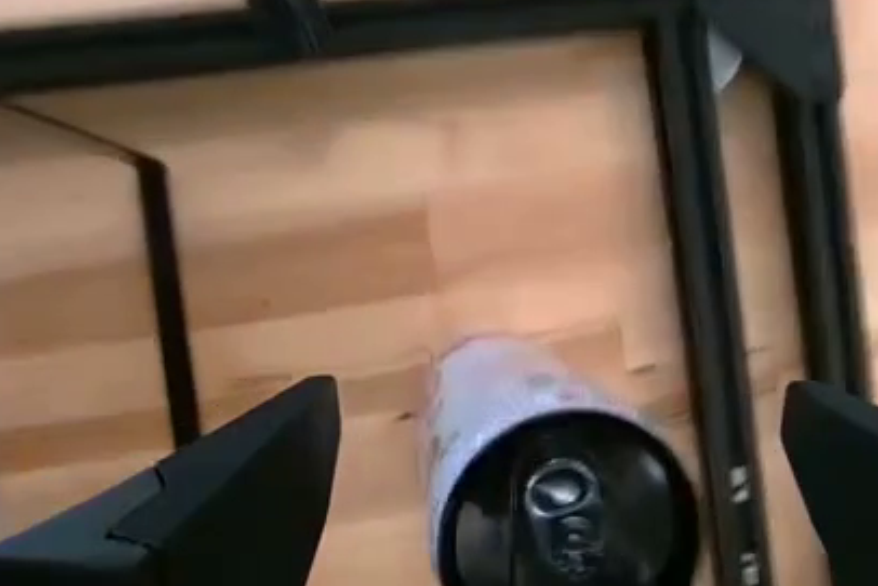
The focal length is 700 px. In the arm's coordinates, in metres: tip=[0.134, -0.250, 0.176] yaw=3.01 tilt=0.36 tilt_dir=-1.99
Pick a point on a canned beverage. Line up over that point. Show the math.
Canned beverage: at (559, 487)
Going straight down, the gripper lands at: (491, 322)
Offset right in the image ≈ 0.002 m
Offset up in the image ≈ -0.023 m
Image right, in the arm's axes = (cos(yaw), sin(yaw)) = (cos(3.01), sin(3.01)) = (-0.991, 0.131)
Image up, in the arm's axes = (-sin(yaw), cos(yaw)) = (-0.131, -0.991)
Move = offset right × image right + offset up × image up = 0.002 × (-0.991, 0.131) + (-0.023) × (-0.131, -0.991) = (0.001, 0.023) m
New position = tip + move = (0.134, -0.250) + (0.001, 0.023) = (0.135, -0.227) m
Distance to move = √(0.001² + 0.023²) = 0.023 m
Already lined up (within 0.02 m)? 0.023 ≥ 0.02, so no
